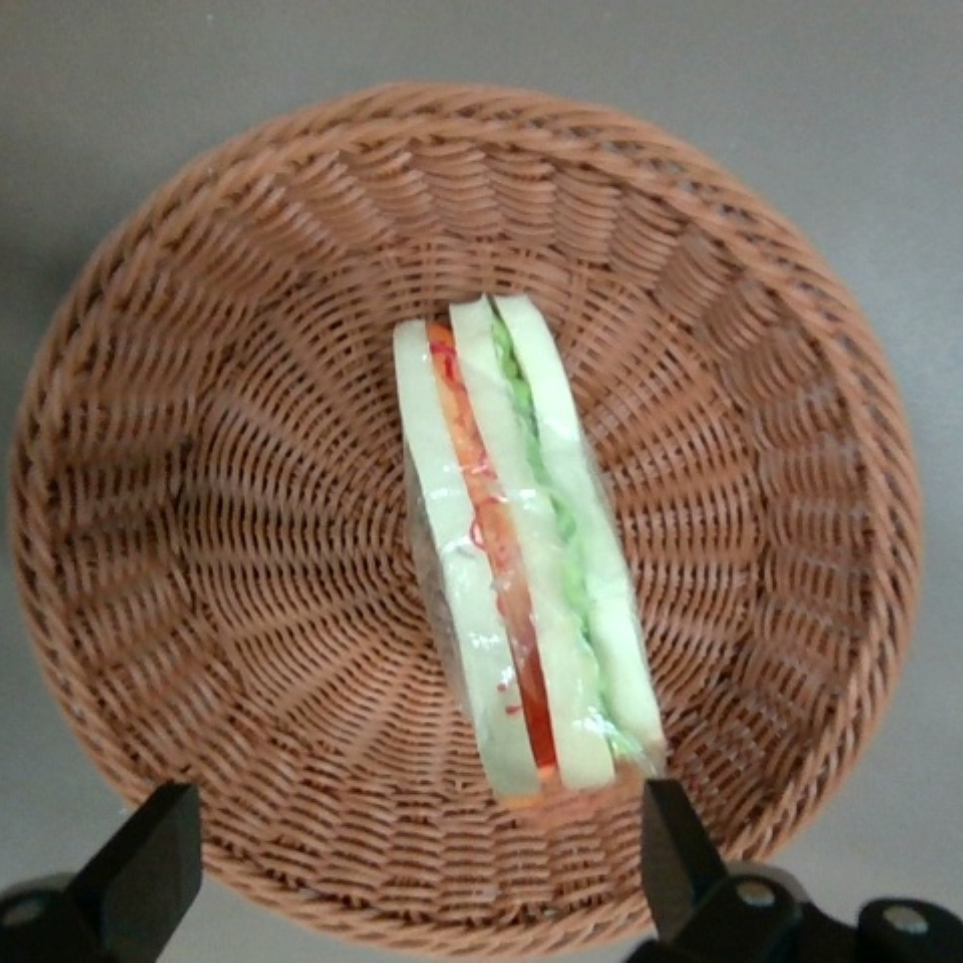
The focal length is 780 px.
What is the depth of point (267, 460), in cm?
28.2
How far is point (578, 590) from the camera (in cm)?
19.8
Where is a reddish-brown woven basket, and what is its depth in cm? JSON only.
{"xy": [227, 620], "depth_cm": 29.9}
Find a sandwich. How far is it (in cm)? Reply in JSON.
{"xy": [548, 661], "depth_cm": 19.0}
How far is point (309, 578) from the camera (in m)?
0.291
